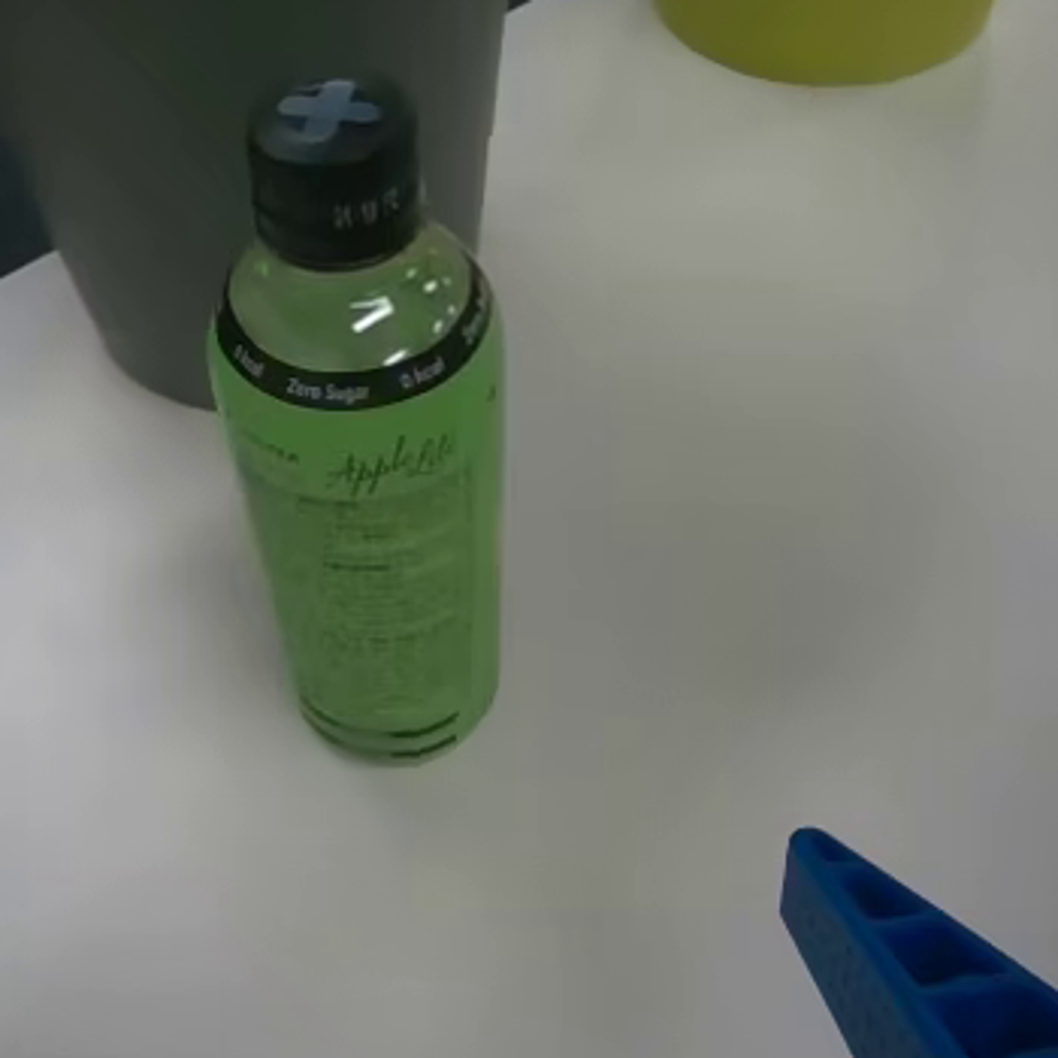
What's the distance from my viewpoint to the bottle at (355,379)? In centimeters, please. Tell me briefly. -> 22.4 cm from the camera.
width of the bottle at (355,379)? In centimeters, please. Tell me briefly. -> Around 5.7 cm, I'd say.
